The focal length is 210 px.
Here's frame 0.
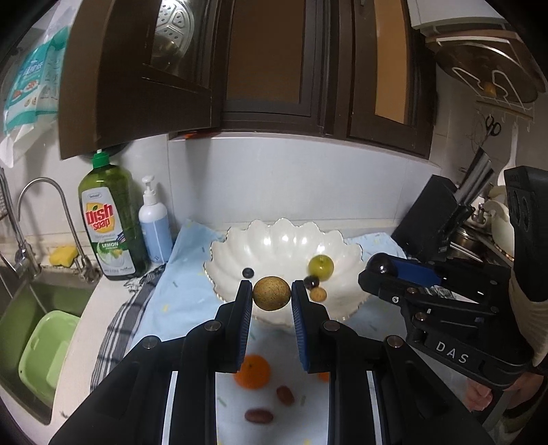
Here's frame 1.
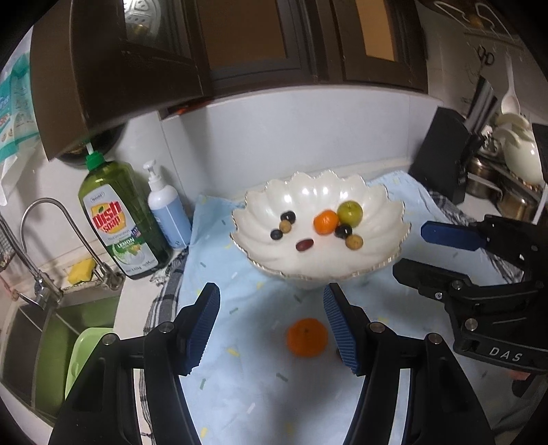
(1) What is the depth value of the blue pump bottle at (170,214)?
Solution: 0.340 m
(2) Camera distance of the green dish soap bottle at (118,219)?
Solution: 0.273 m
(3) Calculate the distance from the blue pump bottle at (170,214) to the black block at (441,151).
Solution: 0.592 m
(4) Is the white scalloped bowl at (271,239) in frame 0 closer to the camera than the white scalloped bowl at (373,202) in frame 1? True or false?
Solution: false
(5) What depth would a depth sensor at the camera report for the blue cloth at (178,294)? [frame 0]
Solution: 0.332 m
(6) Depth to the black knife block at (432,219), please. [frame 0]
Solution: 0.388 m
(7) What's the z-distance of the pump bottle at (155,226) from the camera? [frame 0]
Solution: 0.349 m
